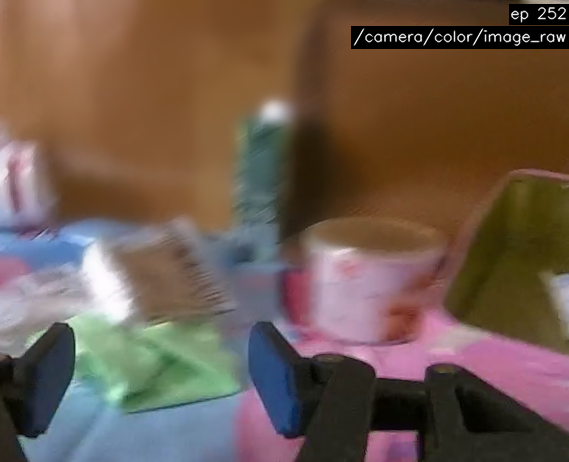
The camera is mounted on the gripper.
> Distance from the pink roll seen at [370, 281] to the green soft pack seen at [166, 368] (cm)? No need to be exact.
13 cm
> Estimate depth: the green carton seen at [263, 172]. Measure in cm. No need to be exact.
51 cm
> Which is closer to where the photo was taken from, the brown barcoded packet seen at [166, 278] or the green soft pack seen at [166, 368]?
the green soft pack
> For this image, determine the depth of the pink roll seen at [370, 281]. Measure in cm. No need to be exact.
31 cm
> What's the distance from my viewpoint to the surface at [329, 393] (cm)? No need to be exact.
9 cm
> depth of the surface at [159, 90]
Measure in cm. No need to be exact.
56 cm
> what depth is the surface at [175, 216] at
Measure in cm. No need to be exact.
60 cm
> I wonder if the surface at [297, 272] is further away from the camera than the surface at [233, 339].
yes
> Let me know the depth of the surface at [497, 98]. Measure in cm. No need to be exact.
51 cm
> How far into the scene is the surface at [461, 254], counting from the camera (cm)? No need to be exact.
25 cm
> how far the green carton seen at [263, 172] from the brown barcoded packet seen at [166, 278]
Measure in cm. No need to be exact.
23 cm
